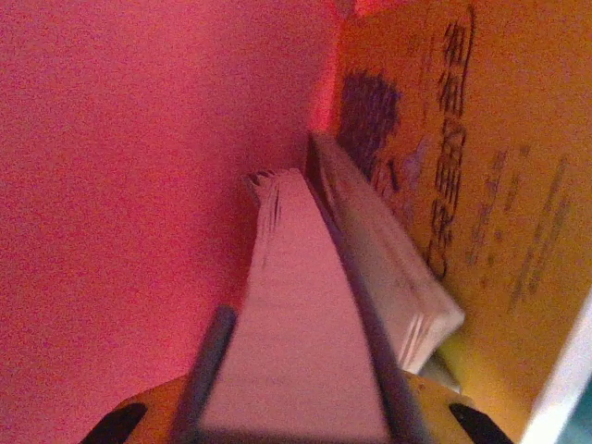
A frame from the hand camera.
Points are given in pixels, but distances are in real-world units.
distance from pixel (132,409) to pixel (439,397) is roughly 54 mm
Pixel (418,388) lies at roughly 67 mm from the camera.
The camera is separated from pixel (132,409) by 62 mm.
